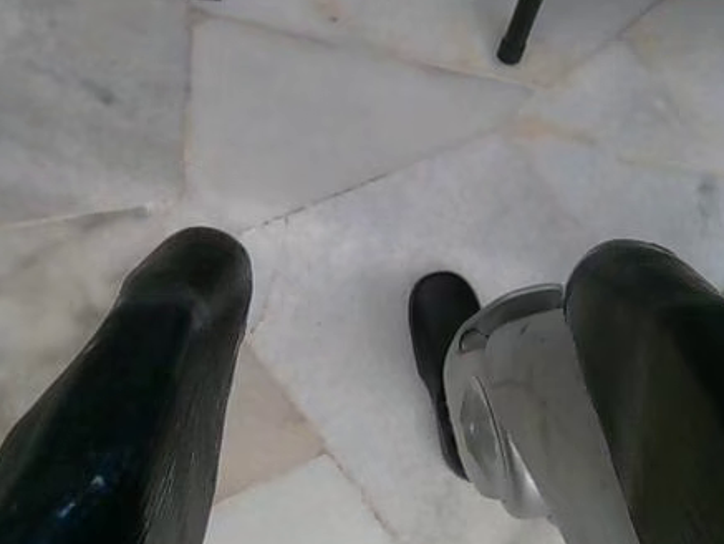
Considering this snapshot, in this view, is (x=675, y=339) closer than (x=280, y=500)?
Yes

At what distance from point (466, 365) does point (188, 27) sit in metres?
0.456

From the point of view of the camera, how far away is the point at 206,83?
624 mm

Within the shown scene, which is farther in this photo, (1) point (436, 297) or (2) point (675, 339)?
(1) point (436, 297)

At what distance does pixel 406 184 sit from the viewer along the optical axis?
2.031ft

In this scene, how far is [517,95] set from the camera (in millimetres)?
615

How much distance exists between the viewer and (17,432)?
61 mm

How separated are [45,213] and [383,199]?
1.058 ft

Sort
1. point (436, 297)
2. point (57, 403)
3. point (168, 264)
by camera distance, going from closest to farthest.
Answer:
point (57, 403)
point (168, 264)
point (436, 297)

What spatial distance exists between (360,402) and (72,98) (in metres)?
0.397

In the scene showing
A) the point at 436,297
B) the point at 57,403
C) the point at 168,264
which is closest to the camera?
the point at 57,403

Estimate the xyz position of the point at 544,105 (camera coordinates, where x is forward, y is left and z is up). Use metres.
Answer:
(0.614, -0.169, 0.155)

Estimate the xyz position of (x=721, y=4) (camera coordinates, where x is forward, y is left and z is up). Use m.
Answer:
(0.618, -0.341, 0.253)

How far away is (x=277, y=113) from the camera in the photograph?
62.2cm

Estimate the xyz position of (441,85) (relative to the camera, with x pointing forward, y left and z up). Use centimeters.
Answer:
(61.7, -7.4, 17.4)

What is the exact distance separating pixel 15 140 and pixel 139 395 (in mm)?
666

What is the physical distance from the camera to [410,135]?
61.9 cm

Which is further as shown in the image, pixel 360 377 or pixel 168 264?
pixel 360 377

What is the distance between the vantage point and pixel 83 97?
62.9 cm

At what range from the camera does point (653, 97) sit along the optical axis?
61.4 centimetres

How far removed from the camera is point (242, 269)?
0.099 meters

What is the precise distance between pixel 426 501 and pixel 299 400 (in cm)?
14.8

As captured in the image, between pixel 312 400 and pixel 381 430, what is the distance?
0.069m
